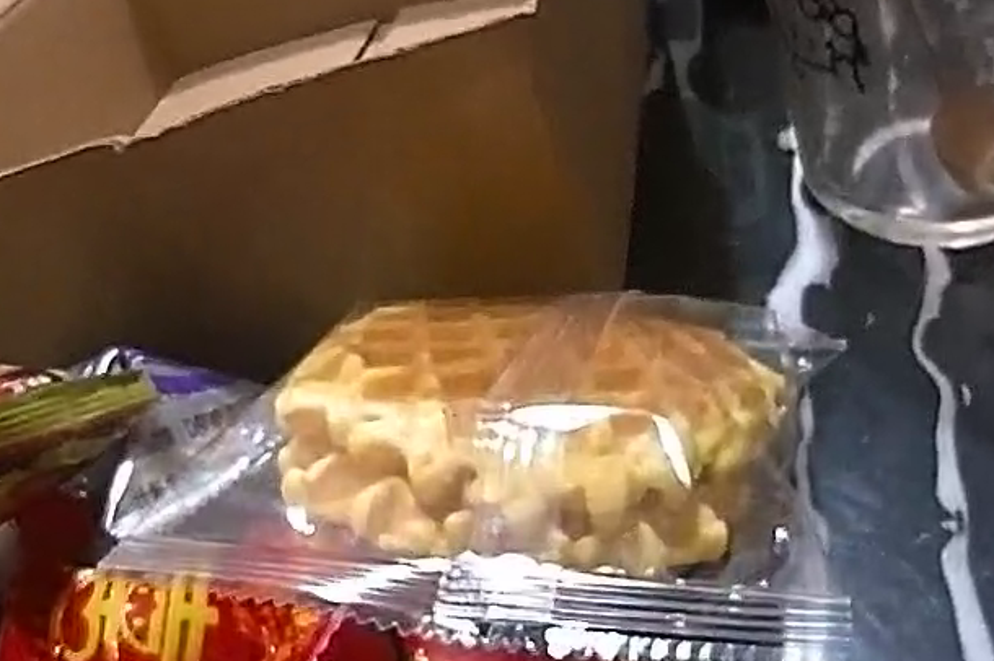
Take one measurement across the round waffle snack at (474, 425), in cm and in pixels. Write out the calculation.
Physical span: about 7.9 cm
Edges: (276, 409), (767, 449)
Span in the image = sqrt((767 - 276)^2 + (449 - 409)^2) = 493 px
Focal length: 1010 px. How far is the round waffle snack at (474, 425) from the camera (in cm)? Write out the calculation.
Distance from the camera = focal length * physical span / span in the image = 1010 * 7.9 / 493 = 16.2 cm
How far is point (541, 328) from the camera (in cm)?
17.9
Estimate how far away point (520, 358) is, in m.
0.166
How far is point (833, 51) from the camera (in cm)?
20.0
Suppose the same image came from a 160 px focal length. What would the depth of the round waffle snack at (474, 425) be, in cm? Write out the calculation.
Distance from the camera = focal length * physical span / span in the image = 160 * 7.9 / 493 = 2.6 cm
